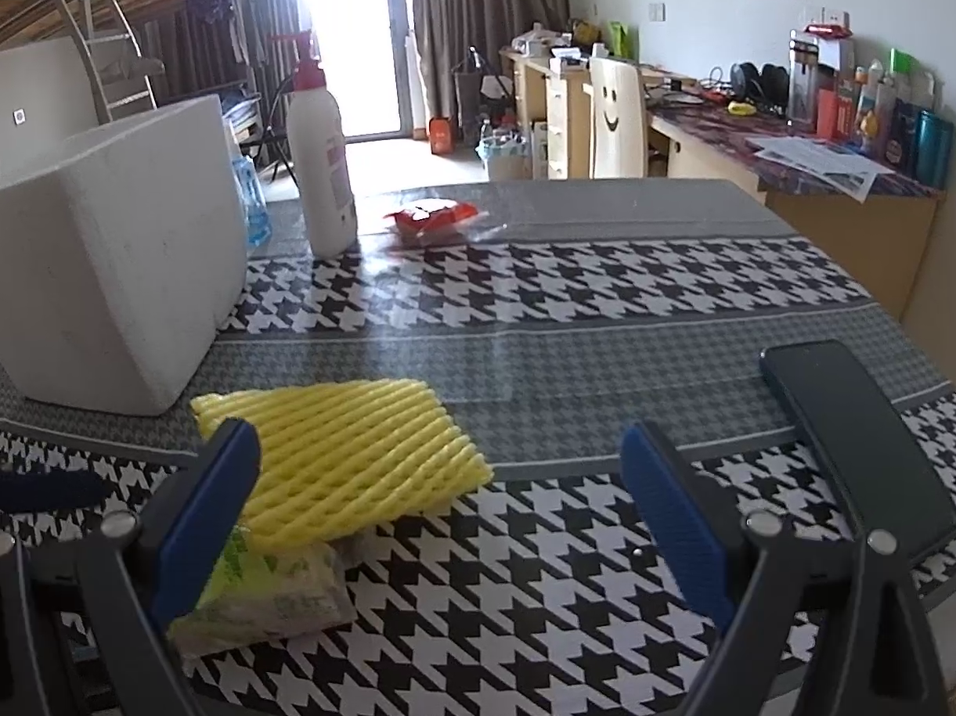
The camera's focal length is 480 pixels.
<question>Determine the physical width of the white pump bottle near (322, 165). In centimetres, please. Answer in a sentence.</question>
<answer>To grasp the white pump bottle near (322, 165), the gripper must open about 4.5 cm.</answer>
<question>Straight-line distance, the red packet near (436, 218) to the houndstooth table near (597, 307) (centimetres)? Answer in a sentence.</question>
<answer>The red packet near (436, 218) and the houndstooth table near (597, 307) sit about 16.1 cm from each other.</answer>
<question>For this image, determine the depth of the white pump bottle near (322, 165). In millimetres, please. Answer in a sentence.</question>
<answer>The camera is separated from the white pump bottle near (322, 165) by 379 mm.</answer>
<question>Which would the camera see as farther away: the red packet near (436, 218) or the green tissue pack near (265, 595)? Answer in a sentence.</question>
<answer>Between the red packet near (436, 218) and the green tissue pack near (265, 595), the object deeper in the scene is the red packet.</answer>
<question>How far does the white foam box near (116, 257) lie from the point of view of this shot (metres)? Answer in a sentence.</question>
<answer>The white foam box near (116, 257) is at a depth of 0.209 m.</answer>
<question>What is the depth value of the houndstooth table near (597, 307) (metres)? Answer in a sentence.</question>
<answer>In this image, the depth of the houndstooth table near (597, 307) is roughly 0.320 m.</answer>
